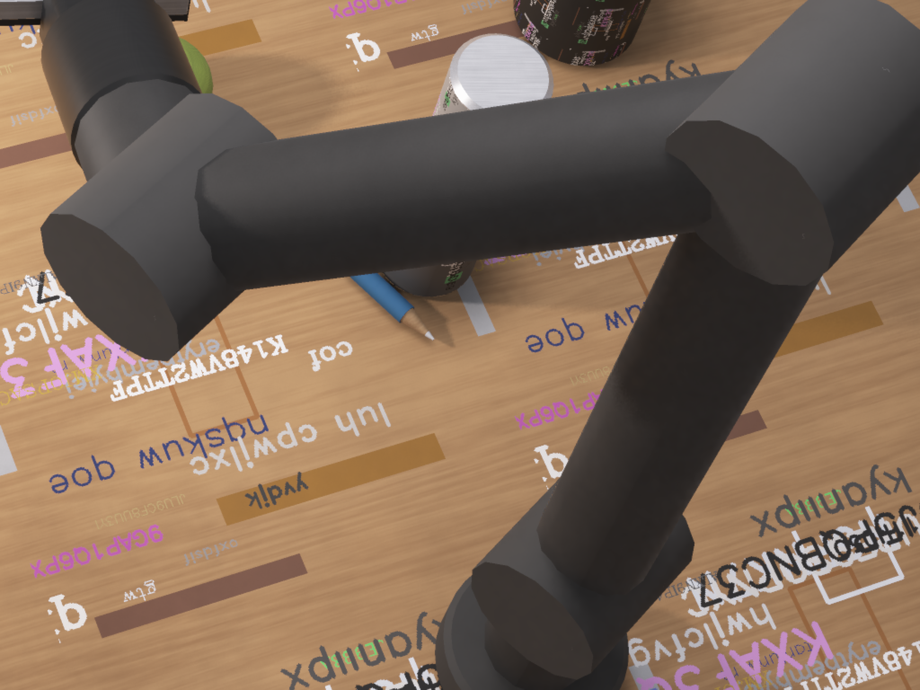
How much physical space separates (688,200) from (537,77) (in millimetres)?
582

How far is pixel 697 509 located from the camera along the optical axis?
1.764 metres

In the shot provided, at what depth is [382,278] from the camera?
70.15 inches

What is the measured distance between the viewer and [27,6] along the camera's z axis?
1405mm

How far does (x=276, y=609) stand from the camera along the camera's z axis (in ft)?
5.504

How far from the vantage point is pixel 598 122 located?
46.60 inches

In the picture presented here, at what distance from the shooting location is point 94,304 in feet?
4.258

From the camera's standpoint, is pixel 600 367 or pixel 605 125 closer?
pixel 605 125

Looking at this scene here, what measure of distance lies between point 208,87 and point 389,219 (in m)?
0.587

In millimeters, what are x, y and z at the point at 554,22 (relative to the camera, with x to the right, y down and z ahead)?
(63, -215, 1861)

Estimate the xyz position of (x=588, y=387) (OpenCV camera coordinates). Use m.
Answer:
(0.082, 0.027, 1.789)

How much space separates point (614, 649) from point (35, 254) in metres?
0.438

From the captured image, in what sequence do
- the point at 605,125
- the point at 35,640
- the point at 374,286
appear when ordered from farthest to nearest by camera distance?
the point at 374,286, the point at 35,640, the point at 605,125

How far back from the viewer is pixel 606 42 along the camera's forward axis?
6.149 ft

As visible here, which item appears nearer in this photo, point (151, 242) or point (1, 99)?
point (151, 242)

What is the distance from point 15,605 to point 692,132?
2.164 feet

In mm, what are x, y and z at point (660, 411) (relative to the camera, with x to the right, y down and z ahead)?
(96, 32, 1336)

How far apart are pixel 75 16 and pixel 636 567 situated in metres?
0.416

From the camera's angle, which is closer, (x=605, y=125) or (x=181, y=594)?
(x=605, y=125)

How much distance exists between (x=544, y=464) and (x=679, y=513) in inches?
12.27

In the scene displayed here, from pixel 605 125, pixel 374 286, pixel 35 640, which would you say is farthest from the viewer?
pixel 374 286

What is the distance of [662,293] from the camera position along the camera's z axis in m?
1.282

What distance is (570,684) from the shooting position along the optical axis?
165.3 cm
